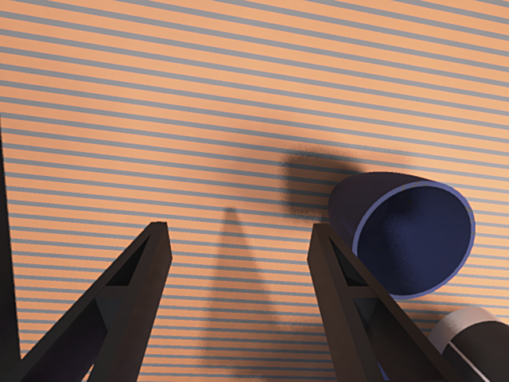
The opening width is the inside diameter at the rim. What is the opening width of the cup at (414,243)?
5.3 centimeters

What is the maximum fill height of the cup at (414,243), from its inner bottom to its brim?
5.5 centimeters

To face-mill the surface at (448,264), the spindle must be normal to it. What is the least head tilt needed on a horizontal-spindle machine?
1°

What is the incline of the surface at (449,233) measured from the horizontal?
87°

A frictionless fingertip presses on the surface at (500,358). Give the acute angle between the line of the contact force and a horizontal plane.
0°

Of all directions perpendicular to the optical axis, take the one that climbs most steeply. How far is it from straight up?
74°

